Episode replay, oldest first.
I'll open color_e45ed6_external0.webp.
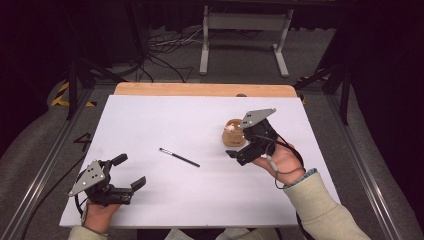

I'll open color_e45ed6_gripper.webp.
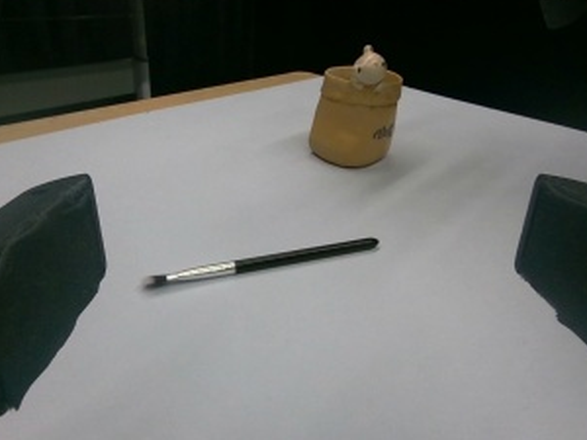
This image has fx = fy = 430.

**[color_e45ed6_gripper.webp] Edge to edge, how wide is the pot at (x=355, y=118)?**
0.073 m

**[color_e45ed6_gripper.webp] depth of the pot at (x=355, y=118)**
0.378 m

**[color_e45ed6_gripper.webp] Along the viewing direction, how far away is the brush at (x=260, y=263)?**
0.262 m

